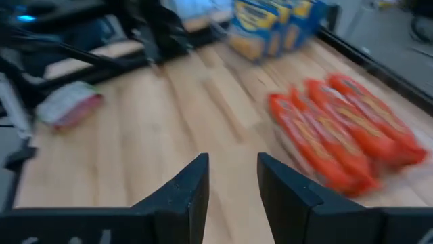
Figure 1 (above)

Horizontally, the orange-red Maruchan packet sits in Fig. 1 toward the right.
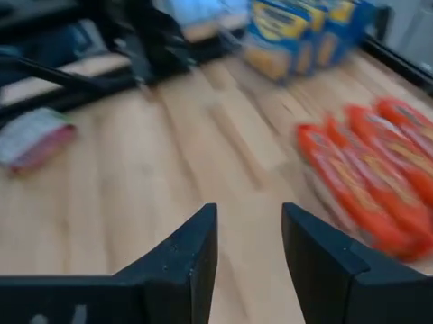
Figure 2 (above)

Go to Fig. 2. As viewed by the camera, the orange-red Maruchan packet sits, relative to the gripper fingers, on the right.
